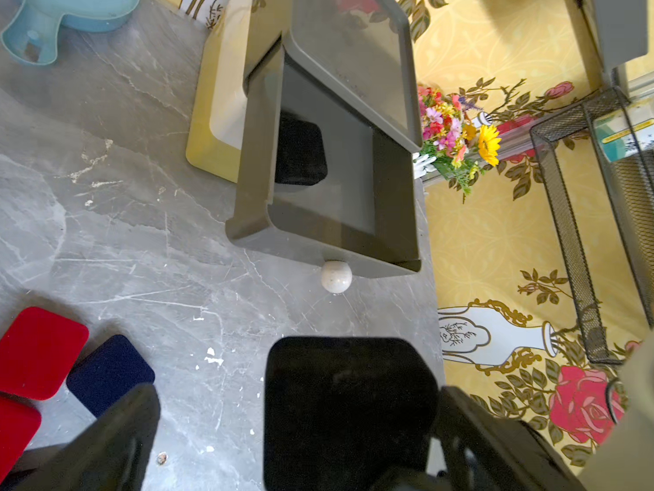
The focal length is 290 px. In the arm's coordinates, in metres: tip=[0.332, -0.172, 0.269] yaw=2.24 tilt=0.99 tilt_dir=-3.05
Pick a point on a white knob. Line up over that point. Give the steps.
White knob: pixel (337, 274)
Where the gripper would land: (291, 402)
Gap right in the image ≈ 0.124 m
Gap up in the image ≈ 0.066 m
Image right, in the arm's axes = (cos(yaw), sin(yaw)) = (cos(2.24), sin(2.24)) = (-0.620, 0.784)
Image up, in the arm's axes = (-sin(yaw), cos(yaw)) = (-0.784, -0.620)
Move = gap right · image right + gap up · image up = 0.124 · (-0.620, 0.784) + 0.066 · (-0.784, -0.620) = (-0.129, 0.056) m
New position = tip + move = (0.332, -0.172) + (-0.129, 0.056) = (0.203, -0.116) m
Distance to move = √((-0.129)² + 0.056²) = 0.141 m
Lined up before the move (within 0.02 m)? 0.141 ≥ 0.02, so no
